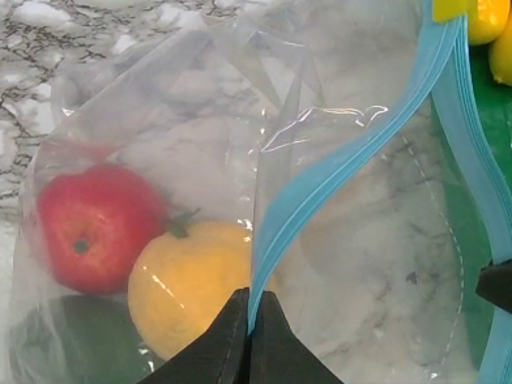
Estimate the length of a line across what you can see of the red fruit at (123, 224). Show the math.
True size ≈ 6.5 cm
Opposite edges: (46, 243), (165, 214)
Apparent size = √((165 − 46)² + (243 − 214)²) = 122 px
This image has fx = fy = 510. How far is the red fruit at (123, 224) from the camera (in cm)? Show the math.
Depth = focal length × true size ÷ apparent size = 510 × 6.5 ÷ 122 = 27.2 cm
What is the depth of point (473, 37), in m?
0.335
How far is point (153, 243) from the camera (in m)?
0.272
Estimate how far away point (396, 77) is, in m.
0.360
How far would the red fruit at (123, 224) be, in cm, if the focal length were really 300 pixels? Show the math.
Depth = focal length × true size ÷ apparent size = 300 × 6.5 ÷ 122 = 16.0 cm
